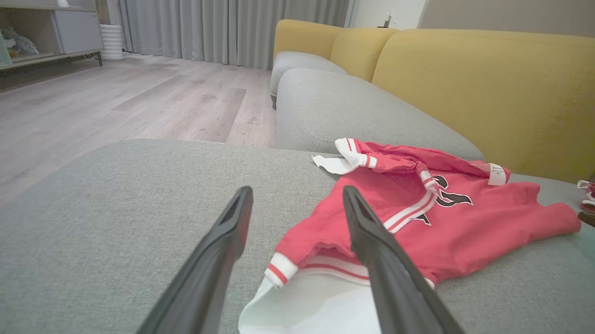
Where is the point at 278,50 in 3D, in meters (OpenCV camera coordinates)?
(-0.225, -1.510, 2.680)

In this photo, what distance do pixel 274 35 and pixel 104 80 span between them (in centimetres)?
219.7

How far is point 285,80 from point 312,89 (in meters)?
0.388

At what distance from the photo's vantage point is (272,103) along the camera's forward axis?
1904mm

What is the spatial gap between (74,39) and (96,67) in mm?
354

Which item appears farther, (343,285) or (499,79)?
(499,79)

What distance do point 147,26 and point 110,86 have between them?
6.082ft

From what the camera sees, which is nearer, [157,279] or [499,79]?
[157,279]

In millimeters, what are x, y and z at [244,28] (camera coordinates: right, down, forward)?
(-712, -2024, 3044)

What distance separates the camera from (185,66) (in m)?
2.710

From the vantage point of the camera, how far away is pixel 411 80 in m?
1.085

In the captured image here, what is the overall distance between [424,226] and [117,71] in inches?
108.83

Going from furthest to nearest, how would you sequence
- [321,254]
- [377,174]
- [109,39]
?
[109,39], [377,174], [321,254]

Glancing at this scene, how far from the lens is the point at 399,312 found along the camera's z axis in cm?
5.8

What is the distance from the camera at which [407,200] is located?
0.862 feet

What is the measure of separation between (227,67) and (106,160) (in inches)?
124.72

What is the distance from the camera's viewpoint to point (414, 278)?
62mm

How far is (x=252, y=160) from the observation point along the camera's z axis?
33.1 centimetres

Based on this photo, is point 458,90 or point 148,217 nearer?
point 148,217

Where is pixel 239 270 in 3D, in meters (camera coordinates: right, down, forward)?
(-0.044, 0.072, 0.173)

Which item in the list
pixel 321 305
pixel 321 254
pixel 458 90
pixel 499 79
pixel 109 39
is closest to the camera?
pixel 321 305

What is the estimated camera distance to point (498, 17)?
3.184 feet

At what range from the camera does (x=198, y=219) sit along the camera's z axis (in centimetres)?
21.3
